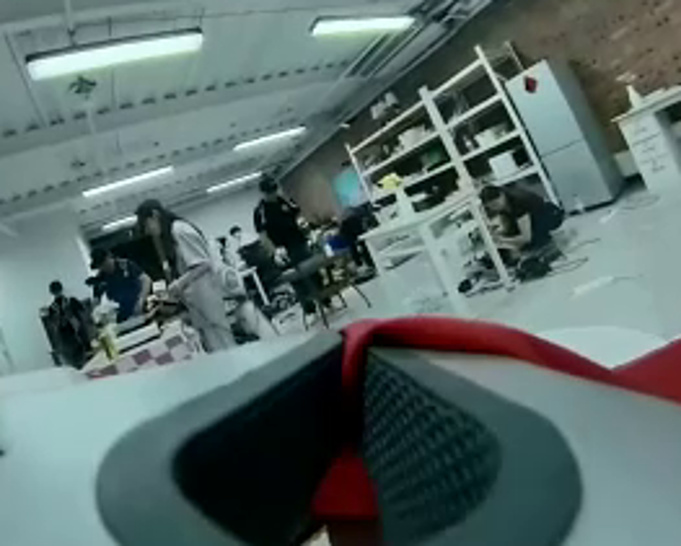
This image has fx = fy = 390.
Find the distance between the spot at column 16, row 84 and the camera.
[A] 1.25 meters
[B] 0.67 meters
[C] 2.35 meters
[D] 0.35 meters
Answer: C
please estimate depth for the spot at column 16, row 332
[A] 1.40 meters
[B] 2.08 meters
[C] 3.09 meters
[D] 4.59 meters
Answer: D
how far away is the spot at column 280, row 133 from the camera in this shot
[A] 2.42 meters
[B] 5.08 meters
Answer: B
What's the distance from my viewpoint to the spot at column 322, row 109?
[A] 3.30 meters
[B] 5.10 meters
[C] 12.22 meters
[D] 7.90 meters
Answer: B
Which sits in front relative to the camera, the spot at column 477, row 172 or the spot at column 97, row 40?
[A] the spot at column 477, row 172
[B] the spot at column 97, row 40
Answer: B
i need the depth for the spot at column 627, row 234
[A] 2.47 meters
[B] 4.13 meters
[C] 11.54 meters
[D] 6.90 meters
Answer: A
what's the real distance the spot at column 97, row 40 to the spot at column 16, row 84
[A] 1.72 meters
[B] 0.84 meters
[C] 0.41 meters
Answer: B
